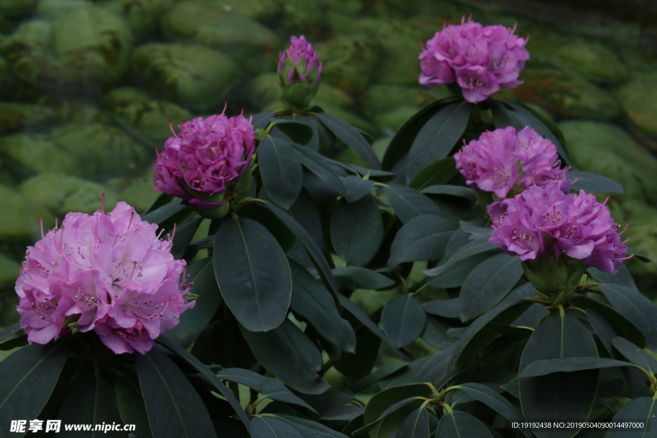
Lengthwise, the dark green leaf located at column 569, row 365 comes in at around 0.10 m.
The width across the elongated leathery leaf located at column 251, row 273 works out to 0.07 m.
